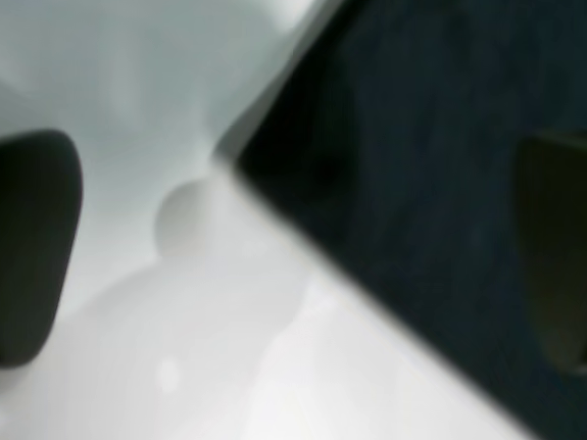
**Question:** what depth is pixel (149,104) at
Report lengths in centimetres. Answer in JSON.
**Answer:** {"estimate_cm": 13.2}

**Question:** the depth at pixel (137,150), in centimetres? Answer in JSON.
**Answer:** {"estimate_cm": 13.0}

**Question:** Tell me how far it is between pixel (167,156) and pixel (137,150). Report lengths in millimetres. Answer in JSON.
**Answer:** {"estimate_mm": 7}

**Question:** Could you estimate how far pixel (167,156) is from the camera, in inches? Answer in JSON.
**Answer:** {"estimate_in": 5.3}

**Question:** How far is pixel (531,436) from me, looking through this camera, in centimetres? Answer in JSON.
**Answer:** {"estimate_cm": 18.7}

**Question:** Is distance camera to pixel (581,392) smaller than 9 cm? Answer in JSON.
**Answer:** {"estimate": false}

